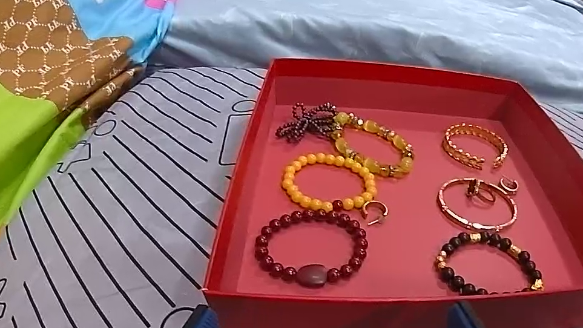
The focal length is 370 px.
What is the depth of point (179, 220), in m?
0.235
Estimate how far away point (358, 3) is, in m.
0.515
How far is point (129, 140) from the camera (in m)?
0.297
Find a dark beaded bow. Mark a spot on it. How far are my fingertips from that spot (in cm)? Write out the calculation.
Where the fingertips would meet: at (328, 303), depth ≈ 13.1 cm
Dark beaded bow: at (307, 120), depth ≈ 30.5 cm
Forward = object depth - fingertip depth = 30.5 - 13.1 = 17.4 cm
Right of the fingertips ≈ -1.8 cm
Down from the fingertips ≈ -10.7 cm
Distance = sqrt(forward^2 + right^2 + down^2) = sqrt(17.4^2 + (-1.8)^2 + (-10.7)^2) = 20.5 cm
